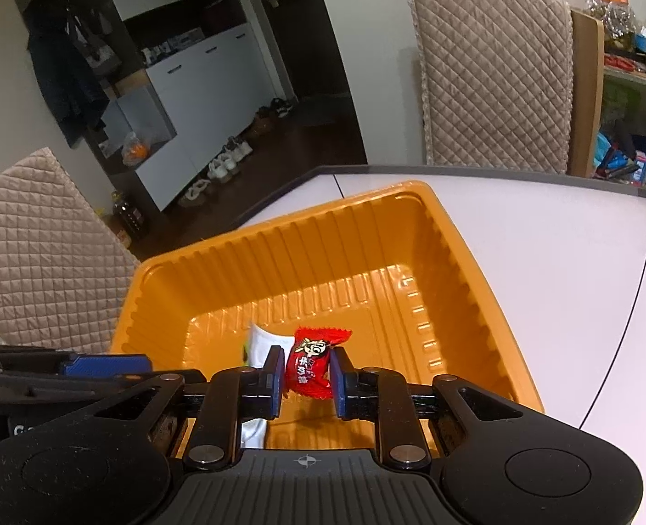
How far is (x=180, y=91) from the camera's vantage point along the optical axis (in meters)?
1.883

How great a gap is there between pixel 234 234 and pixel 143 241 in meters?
1.973

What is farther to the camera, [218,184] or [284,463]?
[218,184]

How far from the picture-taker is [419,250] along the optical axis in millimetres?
272

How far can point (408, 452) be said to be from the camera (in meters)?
0.057

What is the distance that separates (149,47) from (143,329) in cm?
225.5

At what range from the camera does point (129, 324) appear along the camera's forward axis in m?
0.248

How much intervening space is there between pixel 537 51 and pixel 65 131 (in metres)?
2.251

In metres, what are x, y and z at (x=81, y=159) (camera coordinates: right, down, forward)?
(-1.484, -0.656, 1.669)

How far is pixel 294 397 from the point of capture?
23.6cm

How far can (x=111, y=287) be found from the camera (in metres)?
0.782

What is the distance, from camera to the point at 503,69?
69.7cm

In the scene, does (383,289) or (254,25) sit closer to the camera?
(383,289)

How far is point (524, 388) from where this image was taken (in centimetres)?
13.9

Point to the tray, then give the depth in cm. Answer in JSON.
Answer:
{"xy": [482, 295], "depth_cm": 18.3}

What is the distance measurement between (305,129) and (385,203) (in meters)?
2.367

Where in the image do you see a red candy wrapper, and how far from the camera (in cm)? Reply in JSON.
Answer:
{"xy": [314, 361], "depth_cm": 13.5}

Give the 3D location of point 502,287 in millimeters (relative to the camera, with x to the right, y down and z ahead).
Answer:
(151, 20, 259)

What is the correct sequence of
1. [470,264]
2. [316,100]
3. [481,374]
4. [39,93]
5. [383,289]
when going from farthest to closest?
[316,100], [39,93], [383,289], [470,264], [481,374]

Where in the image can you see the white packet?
(261, 345)
